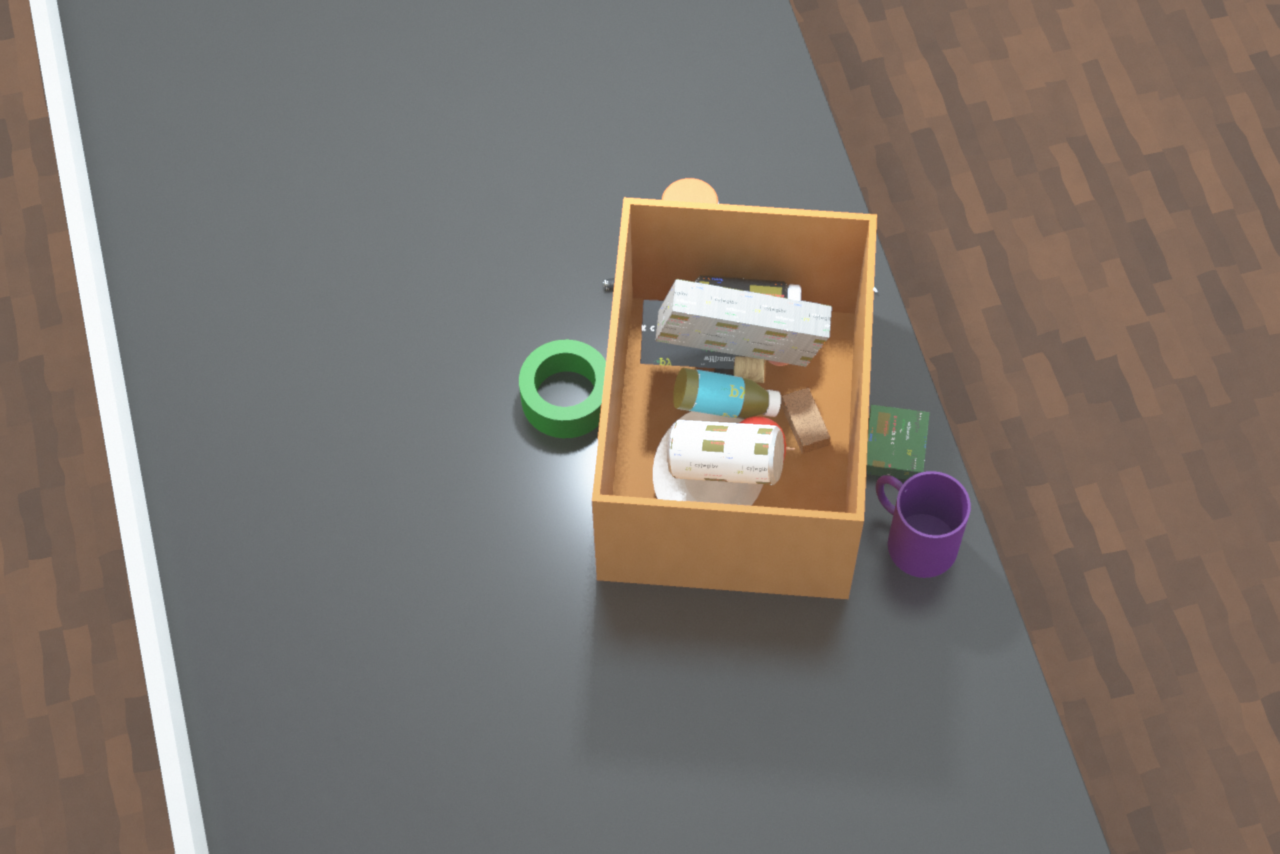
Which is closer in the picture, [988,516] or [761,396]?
[761,396]

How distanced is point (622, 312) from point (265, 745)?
2.142 feet

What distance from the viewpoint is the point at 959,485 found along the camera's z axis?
8.175 feet

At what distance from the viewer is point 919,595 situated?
255.3cm

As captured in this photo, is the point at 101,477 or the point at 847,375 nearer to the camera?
the point at 847,375

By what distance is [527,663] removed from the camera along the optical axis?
8.259 ft

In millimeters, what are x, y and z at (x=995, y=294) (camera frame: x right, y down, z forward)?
(583, -217, 3524)

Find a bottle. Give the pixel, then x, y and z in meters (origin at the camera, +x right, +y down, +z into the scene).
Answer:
(723, 395), at (0.096, -0.036, 2.469)

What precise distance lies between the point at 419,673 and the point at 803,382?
60.0 cm

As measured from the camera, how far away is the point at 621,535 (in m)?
2.445

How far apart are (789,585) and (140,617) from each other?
74.8 centimetres

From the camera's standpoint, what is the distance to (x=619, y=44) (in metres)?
2.931

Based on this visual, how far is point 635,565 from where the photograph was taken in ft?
8.258

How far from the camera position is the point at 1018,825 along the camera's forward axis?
2.422 meters

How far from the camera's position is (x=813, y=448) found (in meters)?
2.633

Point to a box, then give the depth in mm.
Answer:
(743, 323), 2425 mm

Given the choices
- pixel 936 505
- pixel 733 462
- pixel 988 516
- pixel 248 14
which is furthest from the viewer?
pixel 988 516

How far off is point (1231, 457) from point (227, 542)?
64.36 inches

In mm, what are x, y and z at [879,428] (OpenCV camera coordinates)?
(293, 2, 2627)
